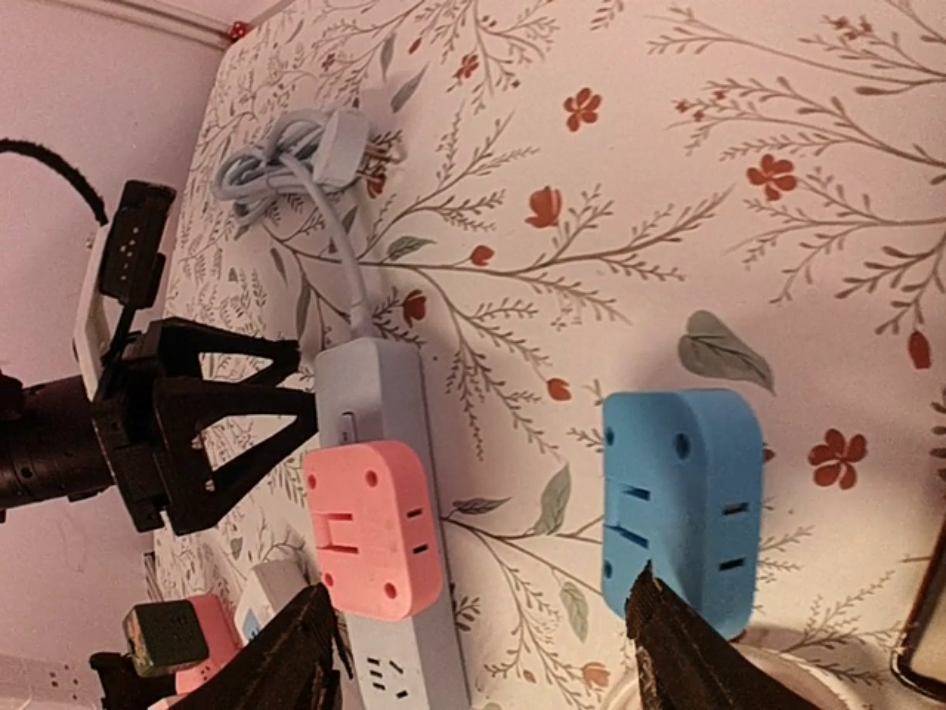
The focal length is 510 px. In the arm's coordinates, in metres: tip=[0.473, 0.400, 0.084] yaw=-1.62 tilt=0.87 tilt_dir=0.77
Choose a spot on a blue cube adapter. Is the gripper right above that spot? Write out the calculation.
Blue cube adapter: pixel (682, 450)
Spot straight below the gripper: (600, 549)
Offset right in the picture: about 0.030 m
Offset up in the picture: about 0.030 m
Picture right, in the arm's axes = (cos(yaw), sin(yaw)) = (cos(-1.62), sin(-1.62)) = (-0.049, -0.999)
Picture up, in the arm's axes = (-sin(yaw), cos(yaw)) = (0.999, -0.049)
Move = offset right * picture right + offset up * picture up = 0.030 * (-0.049, -0.999) + 0.030 * (0.999, -0.049) = (0.029, -0.031) m
New position = tip + move = (0.473, 0.400) + (0.029, -0.031) = (0.502, 0.369) m
Distance to move = sqrt(0.029^2 + (-0.031)^2) = 0.042 m
Lined up (within 0.02 m)? 0.042 >= 0.02, so no
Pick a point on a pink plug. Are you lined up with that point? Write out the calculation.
Pink plug: pixel (370, 499)
Spot straight below the gripper: (600, 549)
Offset right in the picture: about -0.074 m
Offset up in the picture: about 0.011 m
Picture right, in the arm's axes = (cos(yaw), sin(yaw)) = (cos(-1.62), sin(-1.62)) = (-0.049, -0.999)
Picture up, in the arm's axes = (-sin(yaw), cos(yaw)) = (0.999, -0.049)
Move = offset right * picture right + offset up * picture up = -0.074 * (-0.049, -0.999) + 0.011 * (0.999, -0.049) = (0.015, 0.073) m
New position = tip + move = (0.473, 0.400) + (0.015, 0.073) = (0.488, 0.473) m
Distance to move = sqrt(0.015^2 + 0.073^2) = 0.075 m
Lined up (within 0.02 m)? 0.075 >= 0.02, so no
